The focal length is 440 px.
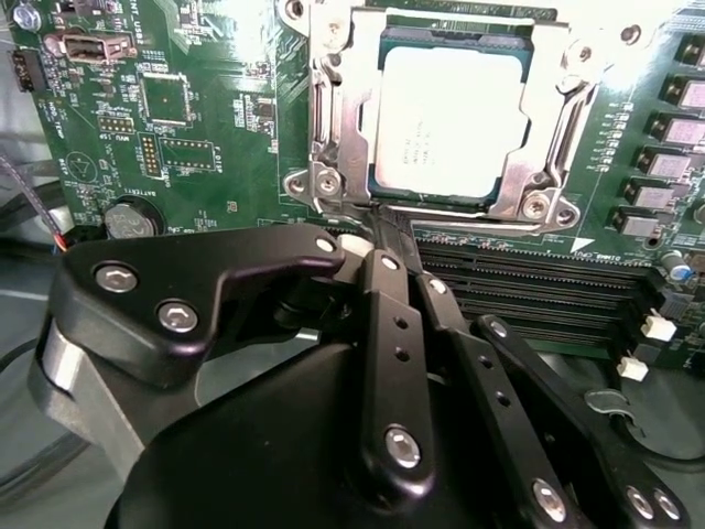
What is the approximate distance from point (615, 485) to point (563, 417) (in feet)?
0.06

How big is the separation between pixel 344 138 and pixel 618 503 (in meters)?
0.11

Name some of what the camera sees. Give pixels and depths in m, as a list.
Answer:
- thin metal locking lever (463, 226): 0.151 m
- cpu cover (336, 133): 0.137 m
- green motherboard (208, 121): 0.148 m
- coin battery (132, 220): 0.167 m

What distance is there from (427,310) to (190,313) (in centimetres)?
6.1

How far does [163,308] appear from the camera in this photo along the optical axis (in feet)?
0.23

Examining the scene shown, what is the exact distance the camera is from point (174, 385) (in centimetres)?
7.0

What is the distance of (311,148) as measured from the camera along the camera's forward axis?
5.59 inches

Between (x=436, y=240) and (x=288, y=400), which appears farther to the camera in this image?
(x=436, y=240)

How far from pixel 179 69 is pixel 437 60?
82 millimetres

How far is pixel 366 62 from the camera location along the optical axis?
0.12m

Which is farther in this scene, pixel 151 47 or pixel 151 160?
pixel 151 160

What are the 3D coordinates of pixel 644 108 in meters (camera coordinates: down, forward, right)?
(-0.045, 0.127, 0.086)

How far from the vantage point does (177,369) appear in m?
0.07

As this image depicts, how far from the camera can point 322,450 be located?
0.07 metres

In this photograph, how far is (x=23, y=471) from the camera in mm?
120

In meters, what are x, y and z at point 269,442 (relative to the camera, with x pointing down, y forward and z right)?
(0.026, 0.064, -0.012)

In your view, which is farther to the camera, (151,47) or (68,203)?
(68,203)

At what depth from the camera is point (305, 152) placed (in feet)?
0.49
